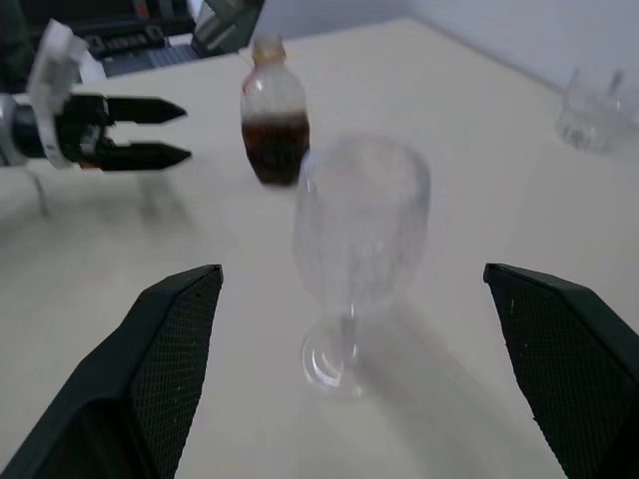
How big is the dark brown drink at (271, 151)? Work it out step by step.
True size ≈ 6.3 cm
Edge pixels: (248, 155), (307, 147)
Apparent size = √((307 − 248)² + (155 − 147)²) = 60 px
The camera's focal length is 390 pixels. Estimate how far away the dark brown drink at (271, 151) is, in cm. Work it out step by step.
Depth = focal length × true size ÷ apparent size = 390 × 6.3 ÷ 60 = 41.0 cm
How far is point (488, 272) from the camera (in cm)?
10.3
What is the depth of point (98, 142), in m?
0.343
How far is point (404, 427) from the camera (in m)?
0.269
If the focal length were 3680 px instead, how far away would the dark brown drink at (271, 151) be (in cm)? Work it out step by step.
Depth = focal length × true size ÷ apparent size = 3680 × 6.3 ÷ 60 = 386.4 cm
